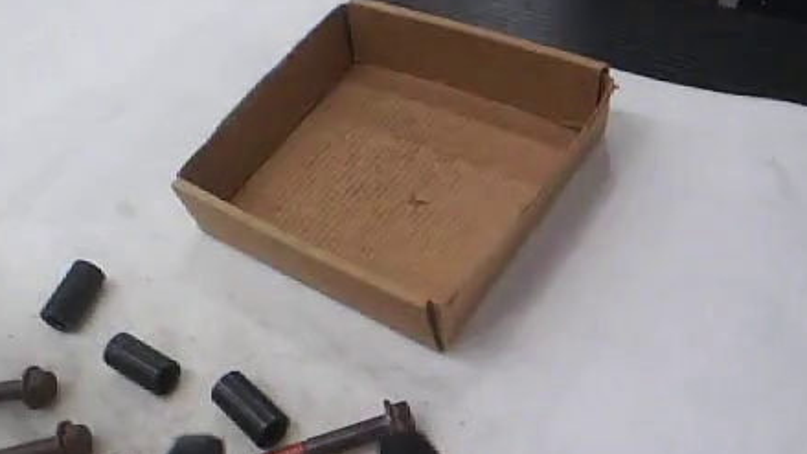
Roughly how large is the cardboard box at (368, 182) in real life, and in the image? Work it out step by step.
Actual span ≈ 16.0 cm
Opposite edges: (299, 279), (480, 30)
Span in the image = √((480 − 299)² + (279 − 30)²) = 308 px
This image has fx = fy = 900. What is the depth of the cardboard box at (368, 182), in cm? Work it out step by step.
Depth = focal length × actual span ÷ span in the image = 900 × 16.0 ÷ 308 = 46.8 cm
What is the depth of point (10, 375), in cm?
44.4
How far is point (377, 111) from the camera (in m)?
0.494
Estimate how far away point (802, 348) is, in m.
0.364
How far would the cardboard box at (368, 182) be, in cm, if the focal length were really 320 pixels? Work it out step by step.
Depth = focal length × actual span ÷ span in the image = 320 × 16.0 ÷ 308 = 16.6 cm
